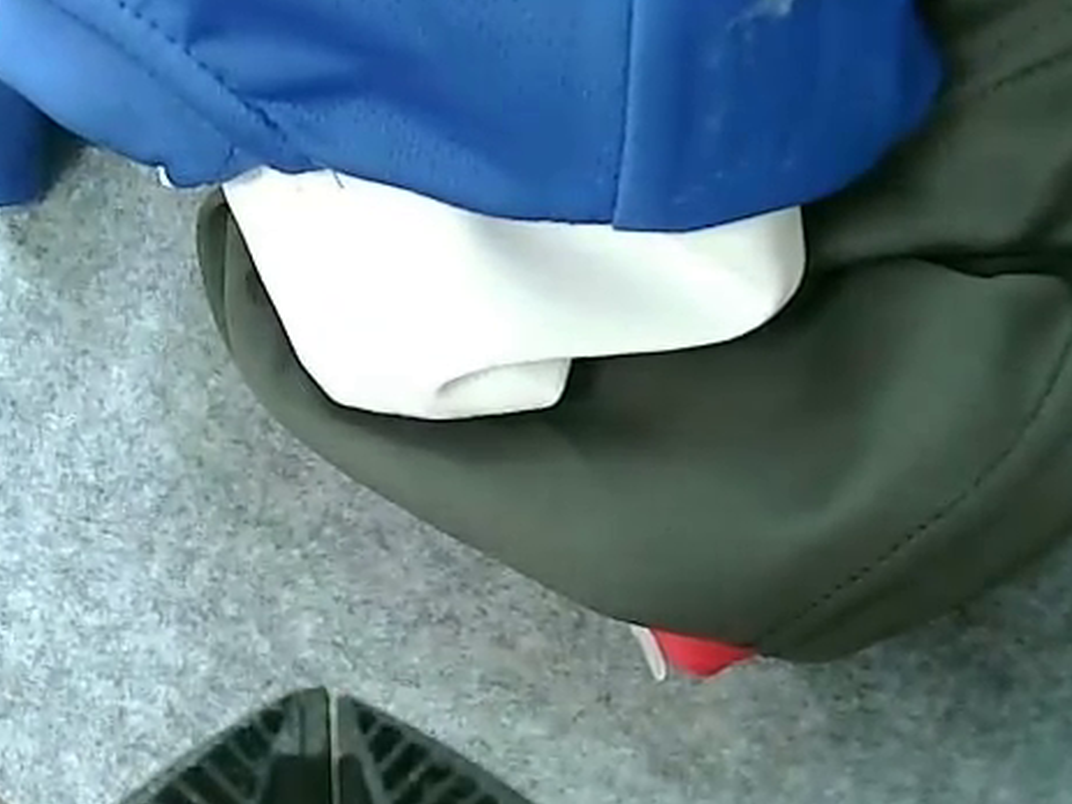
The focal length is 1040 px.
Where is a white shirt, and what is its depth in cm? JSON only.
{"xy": [508, 311], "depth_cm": 16.8}
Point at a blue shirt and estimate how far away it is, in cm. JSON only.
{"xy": [461, 75], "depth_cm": 13.7}
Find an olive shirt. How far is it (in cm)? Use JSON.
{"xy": [853, 448], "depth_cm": 16.7}
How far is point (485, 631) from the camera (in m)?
0.227
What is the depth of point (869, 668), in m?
0.200
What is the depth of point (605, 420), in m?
0.183
